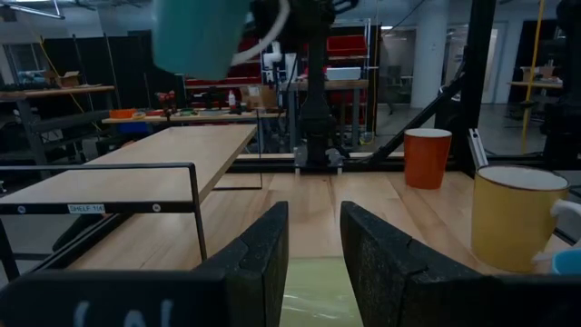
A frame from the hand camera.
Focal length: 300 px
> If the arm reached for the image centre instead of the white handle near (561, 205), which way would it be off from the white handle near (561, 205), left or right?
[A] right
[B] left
B
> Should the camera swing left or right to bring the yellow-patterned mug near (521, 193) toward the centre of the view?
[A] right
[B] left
A
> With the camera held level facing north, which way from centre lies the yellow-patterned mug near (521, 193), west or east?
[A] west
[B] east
B
